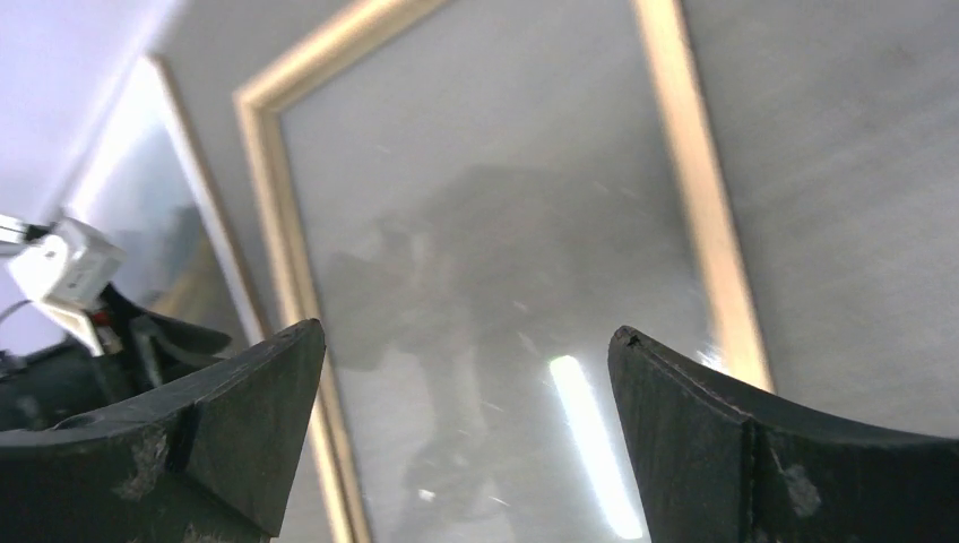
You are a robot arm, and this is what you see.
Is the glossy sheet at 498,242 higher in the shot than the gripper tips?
yes

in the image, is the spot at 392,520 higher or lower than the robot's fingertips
lower

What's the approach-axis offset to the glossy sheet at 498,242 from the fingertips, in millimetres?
130 mm

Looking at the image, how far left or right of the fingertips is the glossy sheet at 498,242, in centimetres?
1.9 cm to the right

